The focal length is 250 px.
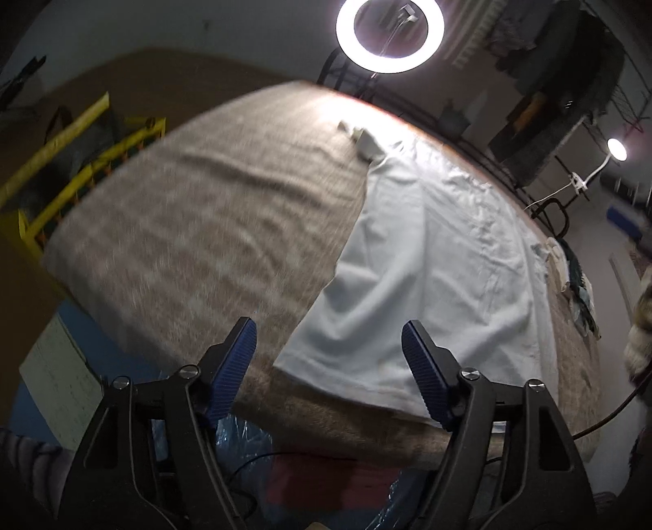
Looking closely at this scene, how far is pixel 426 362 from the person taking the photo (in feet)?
0.272

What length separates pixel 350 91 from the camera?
1063mm

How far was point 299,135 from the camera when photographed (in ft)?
1.091

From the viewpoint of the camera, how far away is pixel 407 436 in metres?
0.145

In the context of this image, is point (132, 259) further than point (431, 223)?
No

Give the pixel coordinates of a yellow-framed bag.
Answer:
[60, 162]

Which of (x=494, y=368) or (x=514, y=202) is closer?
(x=494, y=368)

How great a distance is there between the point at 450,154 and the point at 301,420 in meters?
0.593

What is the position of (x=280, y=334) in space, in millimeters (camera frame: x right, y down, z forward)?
(-33, 53, 168)

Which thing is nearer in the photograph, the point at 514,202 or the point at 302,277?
the point at 302,277

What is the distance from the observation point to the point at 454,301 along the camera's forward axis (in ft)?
0.756

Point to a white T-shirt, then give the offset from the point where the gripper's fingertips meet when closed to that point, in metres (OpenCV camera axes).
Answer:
[432, 260], offset (0.114, -0.032, 0.125)

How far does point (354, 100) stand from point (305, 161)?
35.3 centimetres

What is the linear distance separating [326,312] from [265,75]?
1588 mm

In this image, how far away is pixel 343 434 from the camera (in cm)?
13.8

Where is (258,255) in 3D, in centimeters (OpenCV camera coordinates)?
(-5.6, -0.2, 20.0)

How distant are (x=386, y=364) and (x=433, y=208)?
0.226m

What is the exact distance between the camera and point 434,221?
299 mm

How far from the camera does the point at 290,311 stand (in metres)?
0.180

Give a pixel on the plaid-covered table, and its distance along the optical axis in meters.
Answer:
(203, 228), 0.200 meters
